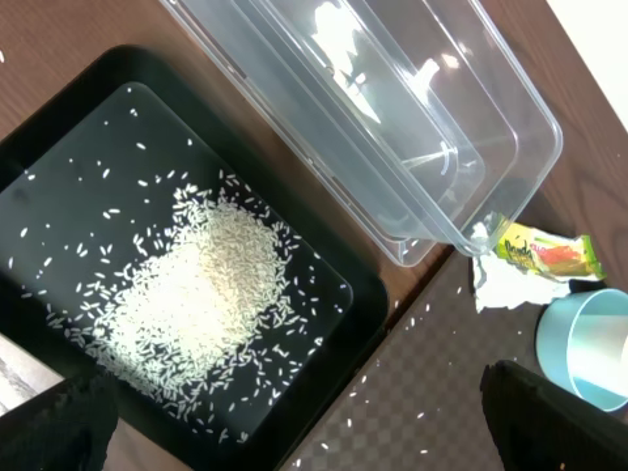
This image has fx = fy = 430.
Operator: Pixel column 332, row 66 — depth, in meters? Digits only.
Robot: 0.361
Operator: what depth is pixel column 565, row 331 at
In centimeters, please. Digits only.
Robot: 41.5
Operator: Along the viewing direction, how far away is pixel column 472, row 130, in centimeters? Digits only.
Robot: 38.7
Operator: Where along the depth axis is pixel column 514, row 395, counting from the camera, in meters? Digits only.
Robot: 0.079
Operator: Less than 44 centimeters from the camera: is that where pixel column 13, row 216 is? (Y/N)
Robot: Y
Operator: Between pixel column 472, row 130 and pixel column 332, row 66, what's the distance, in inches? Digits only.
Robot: 5.4
